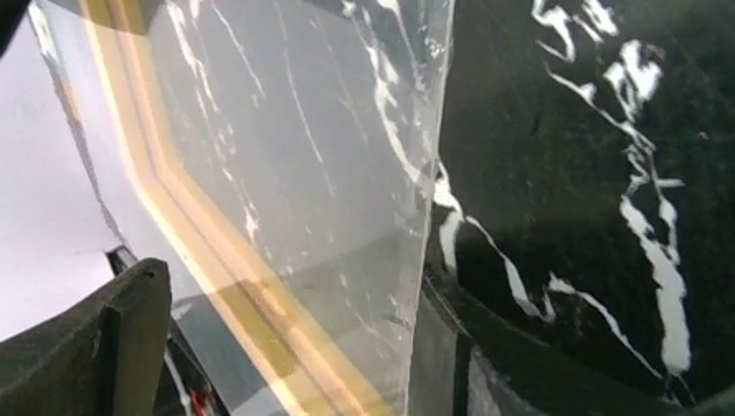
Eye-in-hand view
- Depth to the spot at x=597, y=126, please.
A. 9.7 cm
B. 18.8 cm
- A.
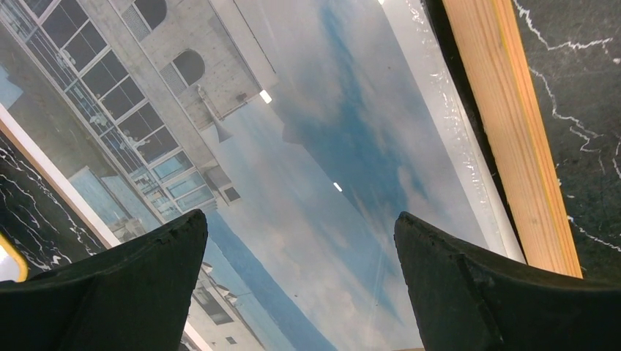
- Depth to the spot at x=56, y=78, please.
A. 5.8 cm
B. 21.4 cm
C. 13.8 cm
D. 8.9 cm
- B.
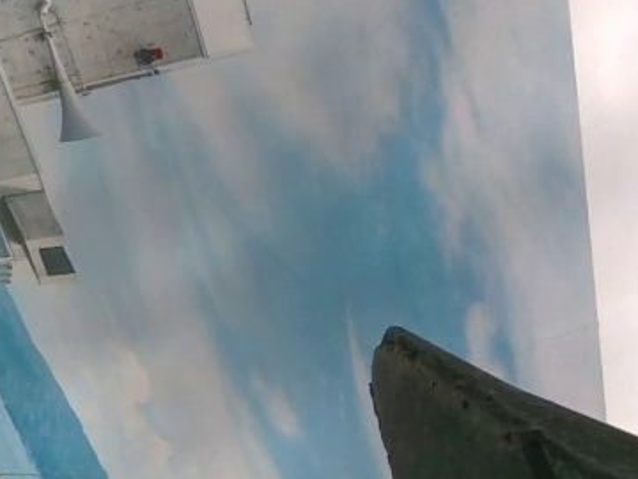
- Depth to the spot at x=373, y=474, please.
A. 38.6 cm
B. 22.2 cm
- B.
